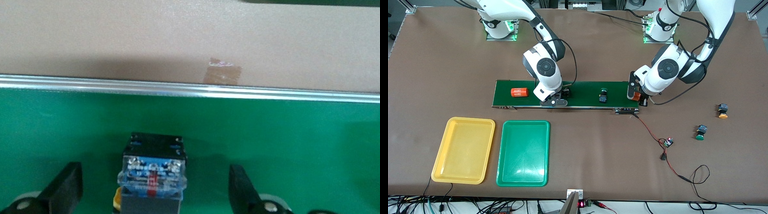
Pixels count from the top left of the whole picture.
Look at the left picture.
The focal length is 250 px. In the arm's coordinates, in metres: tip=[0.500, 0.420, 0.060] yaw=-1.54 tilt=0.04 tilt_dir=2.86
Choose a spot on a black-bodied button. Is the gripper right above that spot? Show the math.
Black-bodied button: at (153, 178)
Where the gripper would land: (158, 170)
Offset right in the image ≈ 0.000 m
Offset up in the image ≈ 0.015 m, after correcting for the viewing angle (in raw pixels, the point is below the landing spot)
Image right, in the arm's axes = (cos(yaw), sin(yaw)) = (cos(-1.54), sin(-1.54)) = (0.031, -1.000)
Image up, in the arm's axes = (-sin(yaw), cos(yaw)) = (1.000, 0.031)
Move = offset right × image right + offset up × image up = 0.000 × (0.031, -1.000) + 0.015 × (1.000, 0.031) = (0.015, 0.000) m
Target = tip + move = (0.500, 0.420) + (0.015, 0.000) = (0.515, 0.420) m
Length of the move = √(0.015² + 0.000²) = 0.015 m
Lined up (within 0.02 m)? 0.015 < 0.02, so yes
